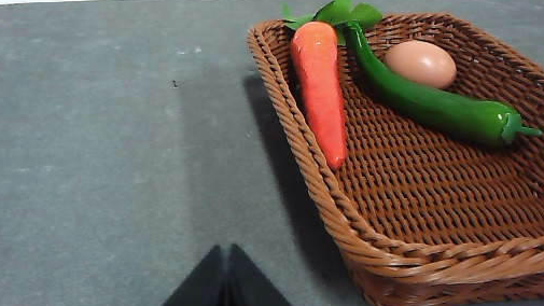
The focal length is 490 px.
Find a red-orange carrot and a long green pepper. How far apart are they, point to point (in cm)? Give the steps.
Red-orange carrot: pixel (312, 45), depth ≈ 39.2 cm
Long green pepper: pixel (488, 123), depth ≈ 33.5 cm
Offset in the image plane ≈ 12.7 cm
Depth offset = 39.2 − 33.5 = 5.7 cm
Total distance = √(offset in the image plane² + depth offset²) = √(12.7² + 5.7²) = 13.9 cm
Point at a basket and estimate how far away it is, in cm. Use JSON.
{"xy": [440, 221], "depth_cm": 29.4}
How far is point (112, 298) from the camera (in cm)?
26.4
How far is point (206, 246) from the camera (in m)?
0.295
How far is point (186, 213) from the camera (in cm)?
32.0
